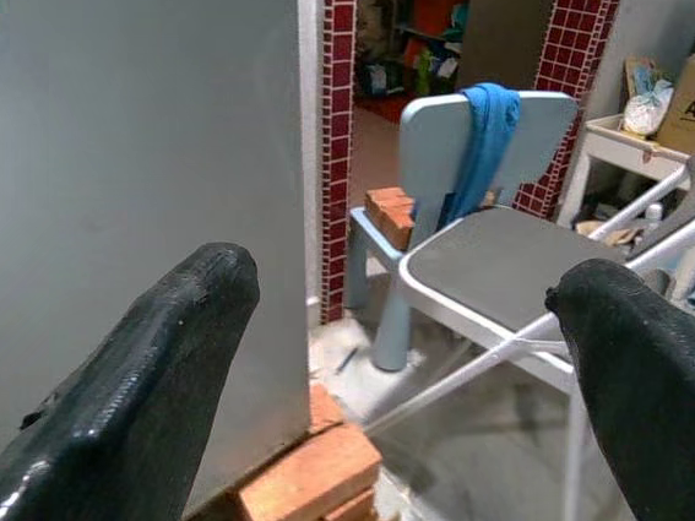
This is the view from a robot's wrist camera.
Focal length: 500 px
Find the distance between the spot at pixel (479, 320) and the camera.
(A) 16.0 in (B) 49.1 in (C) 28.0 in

(C) 28.0 in

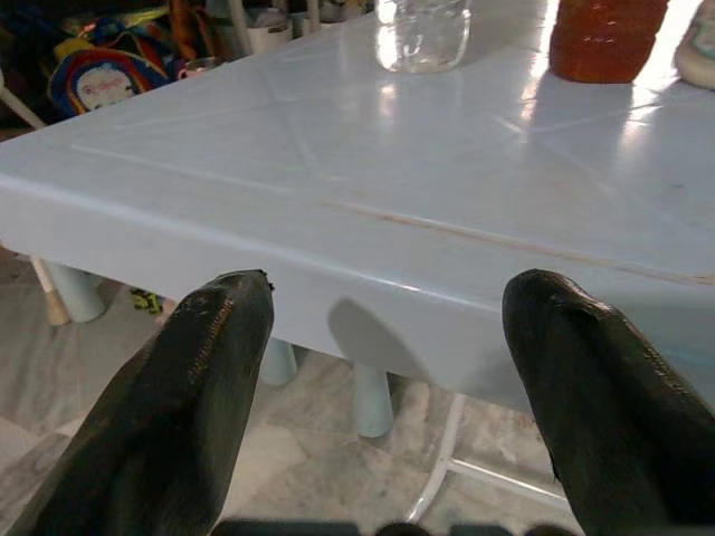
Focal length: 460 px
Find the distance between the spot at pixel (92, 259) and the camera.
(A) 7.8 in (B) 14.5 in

(A) 7.8 in

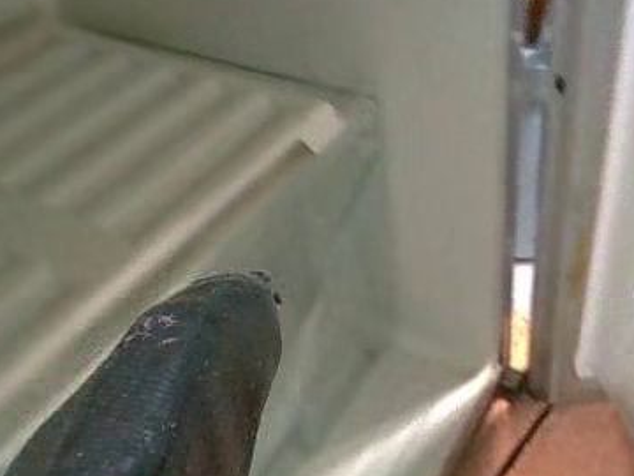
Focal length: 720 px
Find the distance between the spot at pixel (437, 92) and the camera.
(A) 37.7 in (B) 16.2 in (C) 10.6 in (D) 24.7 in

(B) 16.2 in

